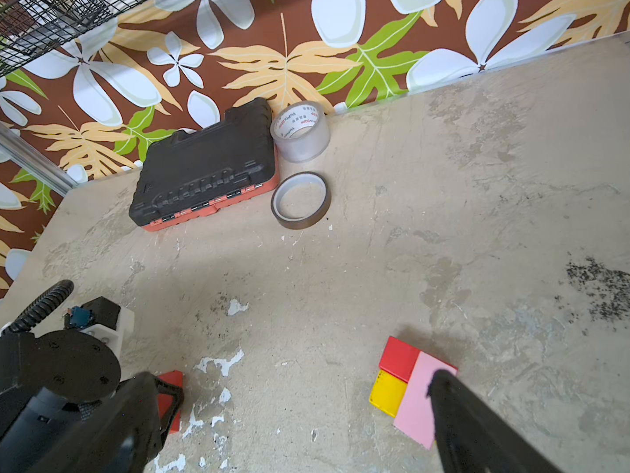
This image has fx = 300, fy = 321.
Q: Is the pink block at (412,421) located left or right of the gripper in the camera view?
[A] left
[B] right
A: B
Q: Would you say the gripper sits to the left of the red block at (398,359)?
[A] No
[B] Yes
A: B
